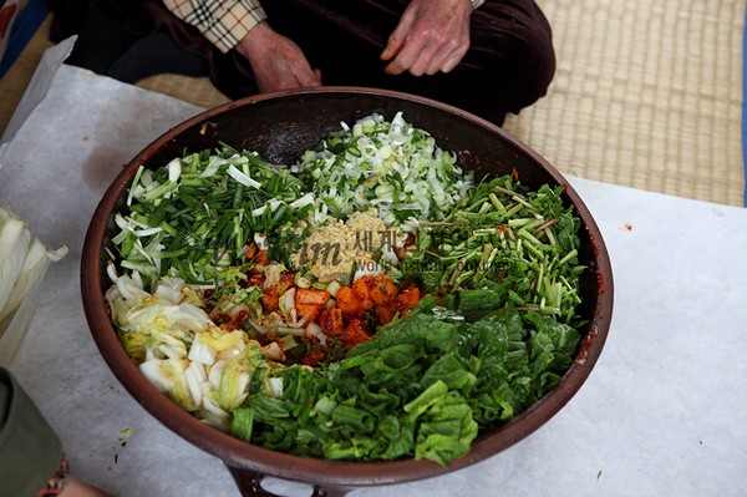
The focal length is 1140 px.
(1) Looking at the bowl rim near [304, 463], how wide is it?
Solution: Roughly 540 mm.
